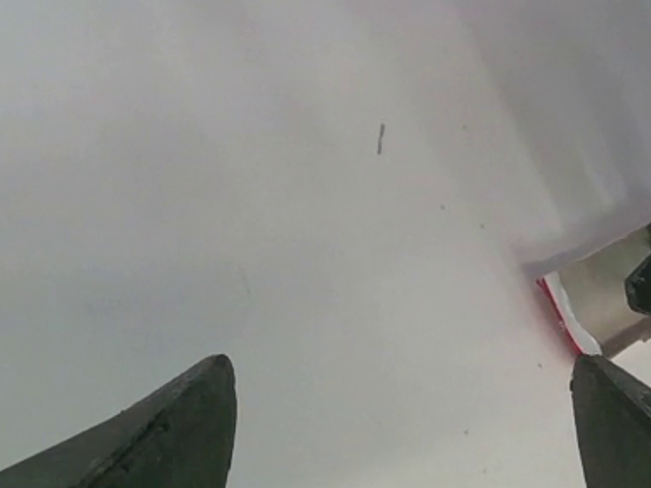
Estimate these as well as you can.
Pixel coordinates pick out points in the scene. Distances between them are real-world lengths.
point column 536, row 161 distance from point column 224, row 278	13 cm.
camera proximity point column 19, row 432 vs point column 12, row 90	Point column 19, row 432.
point column 224, row 278 camera depth	25 cm.
distance camera to point column 536, row 161	28 cm.
camera depth of point column 355, row 122	27 cm.
depth reading for point column 126, row 280	24 cm.
distance camera to point column 219, row 163	26 cm.
3D dist point column 19, row 432 to point column 126, row 280	5 cm.
